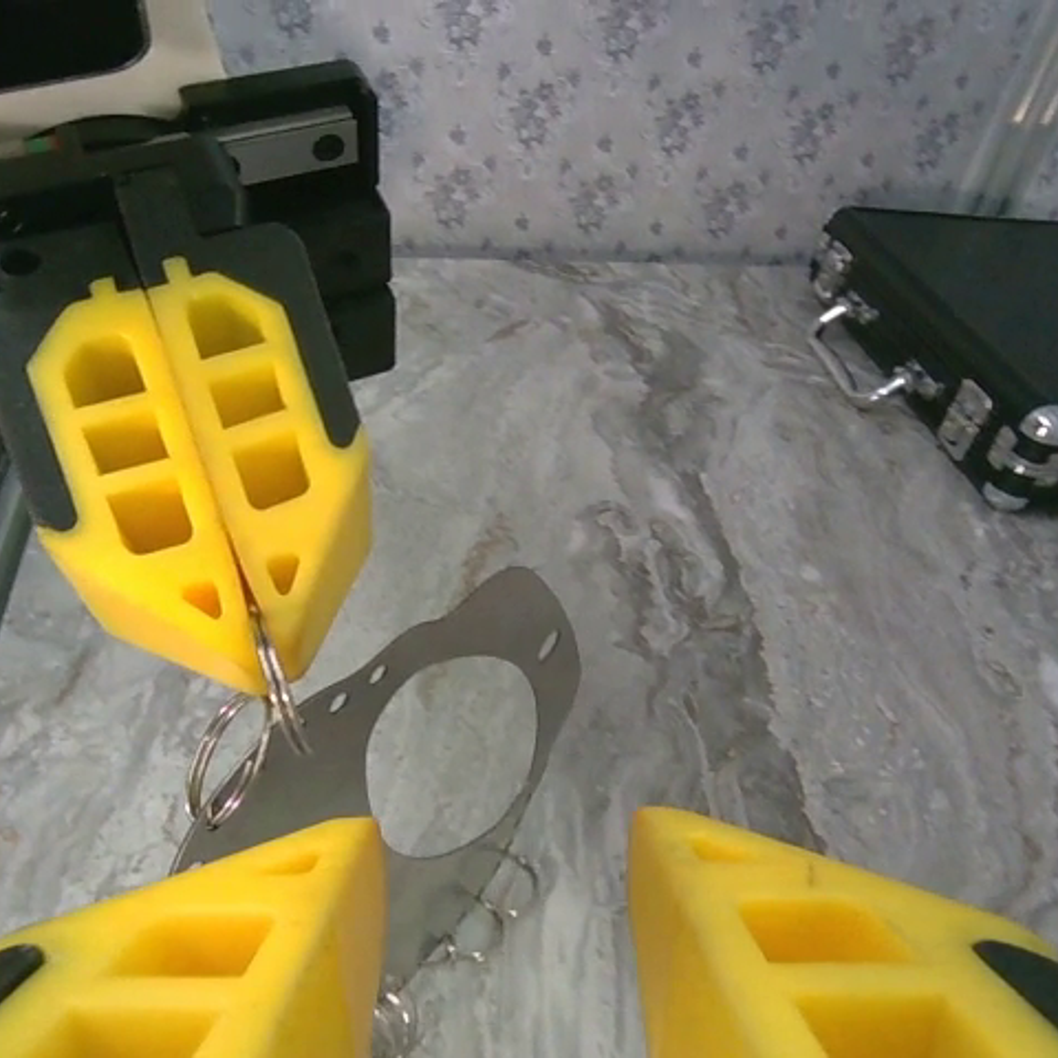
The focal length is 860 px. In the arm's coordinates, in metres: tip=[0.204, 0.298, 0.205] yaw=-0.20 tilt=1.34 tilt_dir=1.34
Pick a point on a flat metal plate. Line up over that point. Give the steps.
Flat metal plate: at (530, 662)
Going straight down, the gripper lands: below the picture
Offset right in the picture ≈ 0.037 m
Offset up in the picture ≈ 0.197 m
Picture right, in the arm's axes = (cos(yaw), sin(yaw)) = (cos(-0.20), sin(-0.20)) = (0.980, -0.199)
Picture up, in the arm's axes = (-sin(yaw), cos(yaw)) = (0.199, 0.980)
Move = offset right · picture right + offset up · picture up = 0.037 · (0.980, -0.199) + 0.197 · (0.199, 0.980) = (0.075, 0.186) m
New position = tip + move = (0.204, 0.298) + (0.075, 0.186) = (0.279, 0.484) m
Distance to move = √(0.075² + 0.186²) = 0.201 m
Lined up to begin with (within 0.02 m)? 0.201 ≥ 0.02, so no
